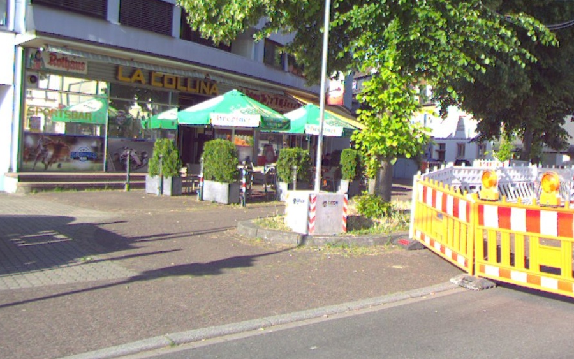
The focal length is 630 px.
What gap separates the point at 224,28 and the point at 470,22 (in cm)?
429

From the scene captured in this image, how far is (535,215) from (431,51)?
15.6 ft

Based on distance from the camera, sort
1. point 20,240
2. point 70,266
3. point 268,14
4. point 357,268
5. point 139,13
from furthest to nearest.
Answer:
point 139,13 > point 268,14 > point 20,240 > point 357,268 > point 70,266

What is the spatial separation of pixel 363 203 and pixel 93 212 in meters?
5.24

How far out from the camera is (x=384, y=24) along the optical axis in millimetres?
10972

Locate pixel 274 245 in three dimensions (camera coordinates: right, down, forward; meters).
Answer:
(-0.18, 0.93, 9.26)

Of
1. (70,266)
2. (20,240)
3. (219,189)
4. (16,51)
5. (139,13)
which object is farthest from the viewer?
(139,13)

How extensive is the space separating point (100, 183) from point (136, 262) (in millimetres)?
9918

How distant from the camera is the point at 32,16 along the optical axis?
1636 cm

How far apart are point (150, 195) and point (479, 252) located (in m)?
8.65

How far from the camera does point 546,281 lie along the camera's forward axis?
7036mm

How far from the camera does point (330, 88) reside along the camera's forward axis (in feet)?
89.6

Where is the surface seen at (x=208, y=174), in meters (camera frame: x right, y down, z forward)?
(-1.91, -0.12, 15.55)

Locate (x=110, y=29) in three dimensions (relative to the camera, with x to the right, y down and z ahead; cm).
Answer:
(-509, -416, 1816)

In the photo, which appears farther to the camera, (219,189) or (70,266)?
(219,189)

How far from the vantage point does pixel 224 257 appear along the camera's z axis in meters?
8.28

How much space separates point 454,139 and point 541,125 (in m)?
48.8

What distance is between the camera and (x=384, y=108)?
11.6m

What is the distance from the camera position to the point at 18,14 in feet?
52.6

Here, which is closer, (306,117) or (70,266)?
(70,266)

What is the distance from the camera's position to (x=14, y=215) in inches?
447

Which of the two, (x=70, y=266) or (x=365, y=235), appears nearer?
(x=70, y=266)

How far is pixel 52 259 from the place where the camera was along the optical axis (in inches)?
306
